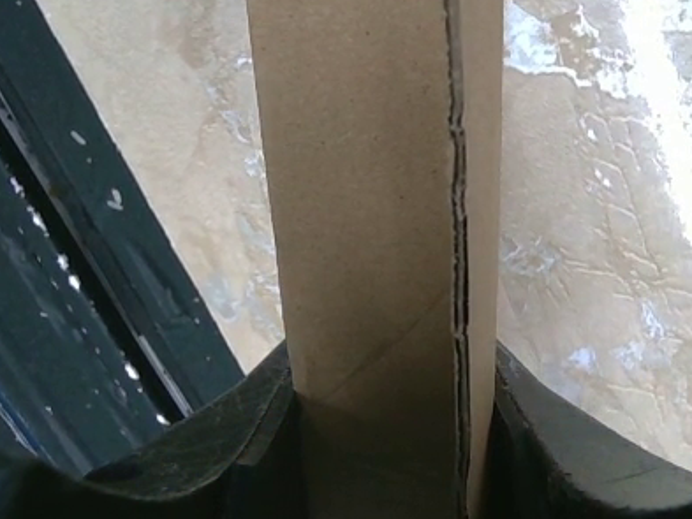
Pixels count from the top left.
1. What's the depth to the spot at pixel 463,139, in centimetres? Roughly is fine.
The spot at pixel 463,139 sits about 8 cm away.
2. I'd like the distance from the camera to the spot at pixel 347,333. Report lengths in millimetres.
The spot at pixel 347,333 sits about 98 mm away.
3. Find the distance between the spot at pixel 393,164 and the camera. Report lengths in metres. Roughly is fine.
Its depth is about 0.09 m.
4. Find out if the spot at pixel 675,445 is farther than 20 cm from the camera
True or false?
true
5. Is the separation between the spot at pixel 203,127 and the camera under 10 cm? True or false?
false
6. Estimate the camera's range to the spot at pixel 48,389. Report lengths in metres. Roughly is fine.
It's roughly 0.29 m from the lens.
